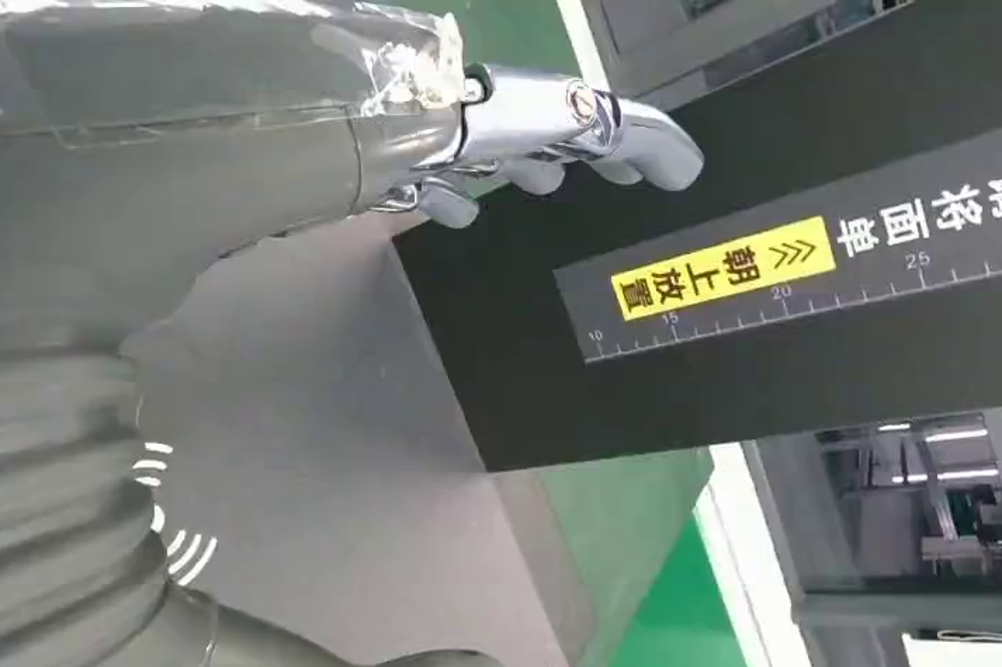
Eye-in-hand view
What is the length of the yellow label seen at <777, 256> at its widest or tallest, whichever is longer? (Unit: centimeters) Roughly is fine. 9 cm.
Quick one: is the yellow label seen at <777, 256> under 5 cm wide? Yes.
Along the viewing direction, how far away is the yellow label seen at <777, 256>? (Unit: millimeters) 240 mm.
